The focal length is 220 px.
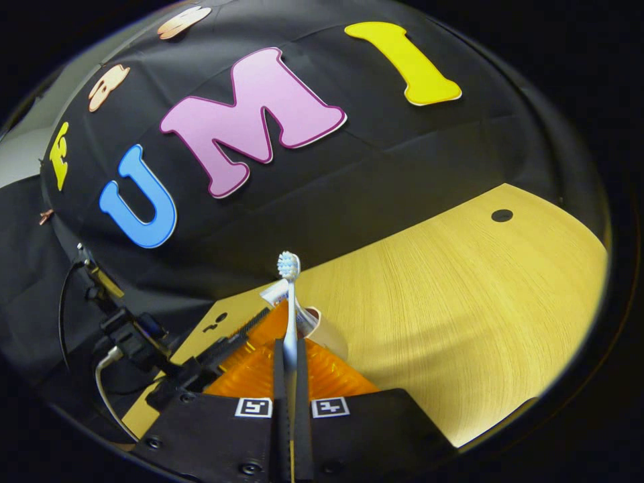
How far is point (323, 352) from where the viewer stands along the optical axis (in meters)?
0.118

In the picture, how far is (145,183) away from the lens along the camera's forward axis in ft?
1.362

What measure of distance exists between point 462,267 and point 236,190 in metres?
0.485

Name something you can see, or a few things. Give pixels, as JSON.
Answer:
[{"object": "white toothbrush", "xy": [290, 308]}]

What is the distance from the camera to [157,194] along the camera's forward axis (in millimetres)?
437

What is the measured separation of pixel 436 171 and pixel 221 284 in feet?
2.401

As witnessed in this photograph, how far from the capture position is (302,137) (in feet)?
1.252

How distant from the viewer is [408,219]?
0.492 m

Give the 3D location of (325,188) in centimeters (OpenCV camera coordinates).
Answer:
(0.9, -12.8, 45.2)

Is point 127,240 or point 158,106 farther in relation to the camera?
point 127,240

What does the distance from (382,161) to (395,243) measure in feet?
0.688

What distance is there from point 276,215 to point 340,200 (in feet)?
0.509

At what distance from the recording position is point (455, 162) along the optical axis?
1.271ft

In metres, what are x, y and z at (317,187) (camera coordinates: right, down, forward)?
(-0.007, -0.131, 0.449)

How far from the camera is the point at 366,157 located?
1.327 ft

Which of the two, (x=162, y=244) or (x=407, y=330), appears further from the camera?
(x=162, y=244)

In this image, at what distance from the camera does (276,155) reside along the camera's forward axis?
0.404 meters

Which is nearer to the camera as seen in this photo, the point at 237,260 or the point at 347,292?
the point at 347,292
